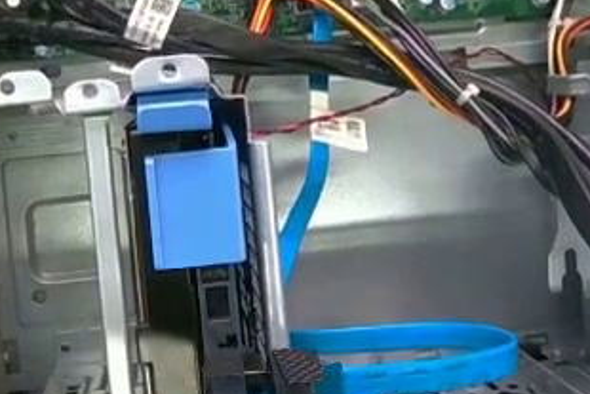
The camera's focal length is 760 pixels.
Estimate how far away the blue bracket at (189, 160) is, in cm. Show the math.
Actual span ≈ 4.0 cm
Opposite edges: (181, 90), (203, 266)
Span in the image = √((203 − 181)² + (266 − 90)²) = 177 px
Depth = focal length × actual span ÷ span in the image = 760 × 4.0 ÷ 177 = 17.2 cm
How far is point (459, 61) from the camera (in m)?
0.324
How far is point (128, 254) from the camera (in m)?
0.174
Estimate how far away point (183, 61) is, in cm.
17.0
